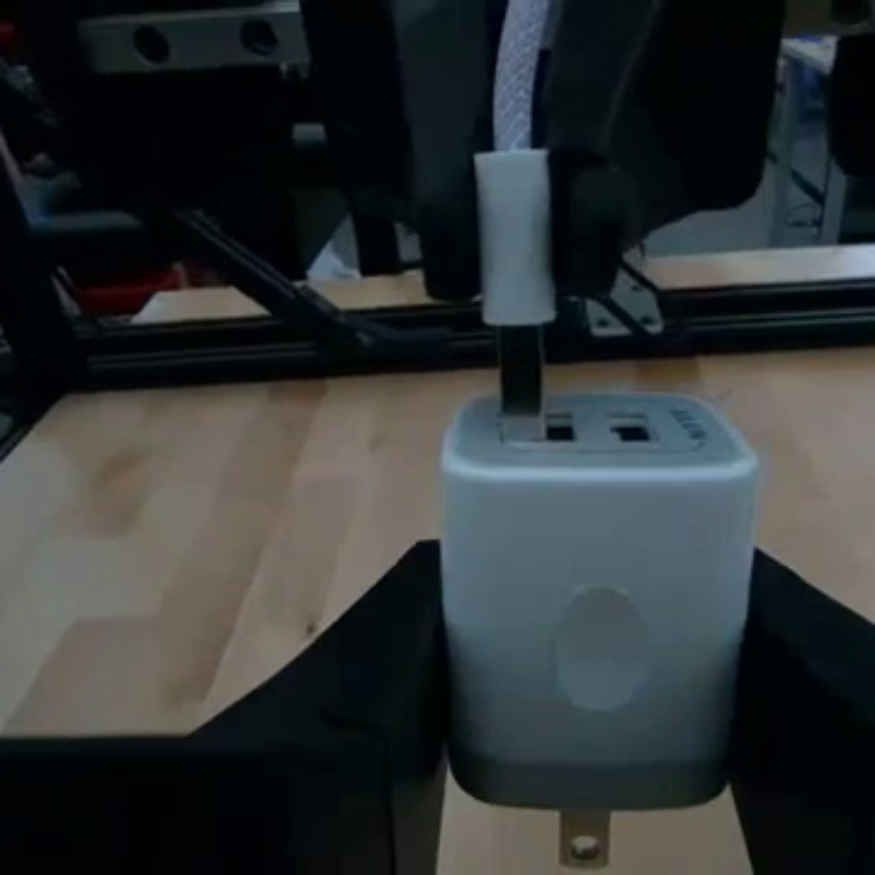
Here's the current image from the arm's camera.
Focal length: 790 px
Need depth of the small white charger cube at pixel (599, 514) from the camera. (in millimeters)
77
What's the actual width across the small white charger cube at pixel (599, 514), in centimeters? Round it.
3
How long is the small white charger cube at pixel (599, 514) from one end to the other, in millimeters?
45
